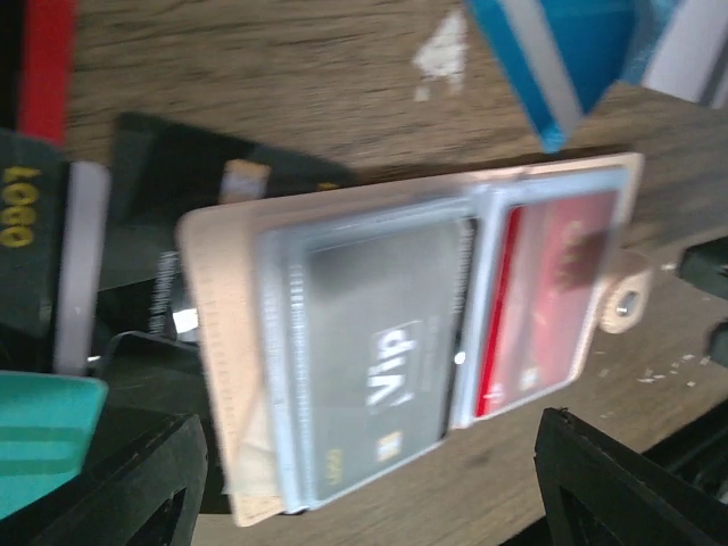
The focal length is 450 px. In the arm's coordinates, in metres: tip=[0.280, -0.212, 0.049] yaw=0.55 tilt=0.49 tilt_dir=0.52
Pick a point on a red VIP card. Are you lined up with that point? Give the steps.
Red VIP card: at (554, 239)
Going straight down, the gripper lands at: (322, 370)
Offset right in the image ≈ 0.090 m
Offset up in the image ≈ 0.018 m
Image right, in the arm's axes = (cos(yaw), sin(yaw)) = (cos(0.55), sin(0.55)) = (0.853, 0.523)
Image up, in the arm's axes = (-sin(yaw), cos(yaw)) = (-0.523, 0.853)
Move = offset right × image right + offset up × image up = 0.090 × (0.853, 0.523) + 0.018 × (-0.523, 0.853) = (0.067, 0.062) m
Target = tip + move = (0.280, -0.212) + (0.067, 0.062) = (0.347, -0.150) m
Length of the move = √(0.067² + 0.062²) = 0.091 m
Lined up (within 0.02 m)? 0.091 ≥ 0.02, so no
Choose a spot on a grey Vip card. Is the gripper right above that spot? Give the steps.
Grey Vip card: at (380, 295)
Going straight down, the gripper lands at: (322, 370)
Offset right in the image ≈ 0.018 m
Offset up in the image ≈ 0.018 m
Image right, in the arm's axes = (cos(yaw), sin(yaw)) = (cos(0.55), sin(0.55)) = (0.853, 0.523)
Image up, in the arm's axes = (-sin(yaw), cos(yaw)) = (-0.523, 0.853)
Move = offset right × image right + offset up × image up = 0.018 × (0.853, 0.523) + 0.018 × (-0.523, 0.853) = (0.006, 0.025) m
Target = tip + move = (0.280, -0.212) + (0.006, 0.025) = (0.286, -0.187) m
Length of the move = √(0.006² + 0.025²) = 0.026 m
Lined up (within 0.02 m)? 0.026 ≥ 0.02, so no
